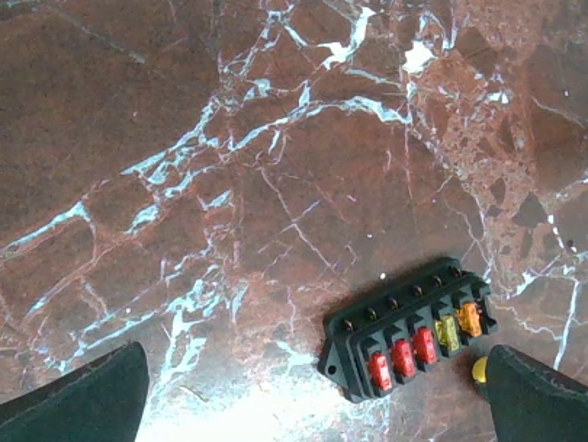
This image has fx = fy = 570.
tool tip to the yellow fuse at (x=447, y=330) (centimetres) = 16.9
